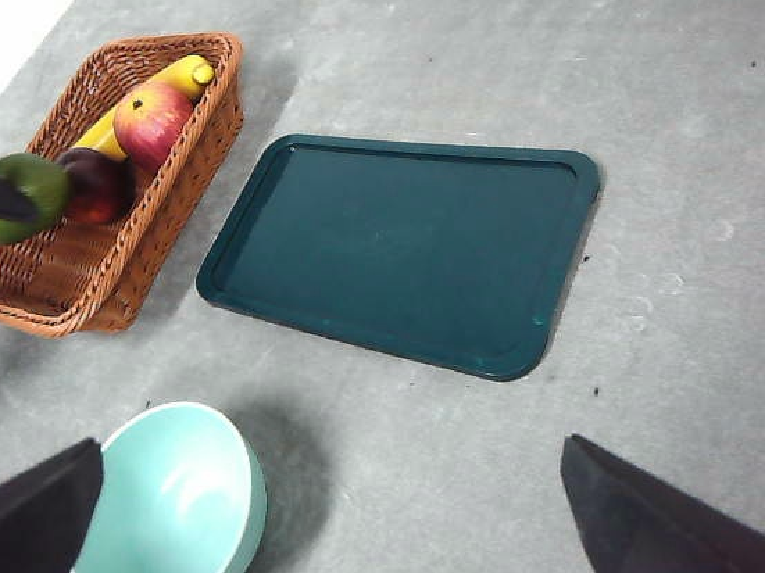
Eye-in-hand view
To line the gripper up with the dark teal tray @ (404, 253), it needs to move 5.0cm right.
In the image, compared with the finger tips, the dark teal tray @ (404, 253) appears higher.
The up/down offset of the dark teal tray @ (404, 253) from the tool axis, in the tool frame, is 4.9cm down.
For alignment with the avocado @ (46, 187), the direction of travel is left.
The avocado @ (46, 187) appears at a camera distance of 47.8cm.
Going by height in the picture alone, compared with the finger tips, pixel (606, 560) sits lower.
